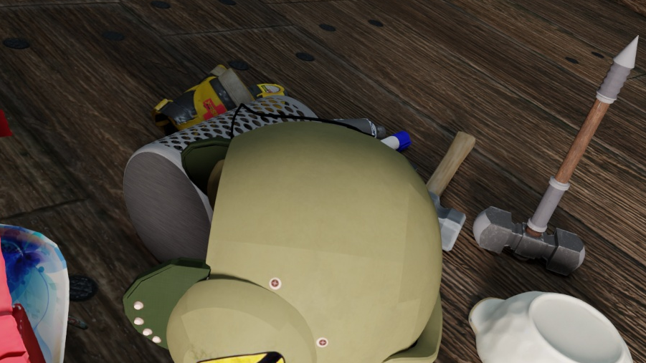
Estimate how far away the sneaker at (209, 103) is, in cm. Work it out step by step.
Edge pixels: (152, 117), (241, 79)
Physical size parallel to the image plane ≈ 13.2 cm
Size in the image = sqrt((241 - 152)^2 + (117 - 79)^2) = 97 px
Focal length ≈ 660 px
Depth = focal length * physical size / size in the image = 660 * 13.2 / 97 = 89.8 cm
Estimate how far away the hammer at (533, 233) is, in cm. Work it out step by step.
Edge pixels: (638, 39), (472, 230)
Physical size parallel to the image plane ≈ 31.4 cm
Size in the image = sqrt((638 - 472)^2 + (230 - 39)^2) = 253 px
Depth = focal length * physical size / size in the image = 660 * 31.4 / 253 = 81.9 cm
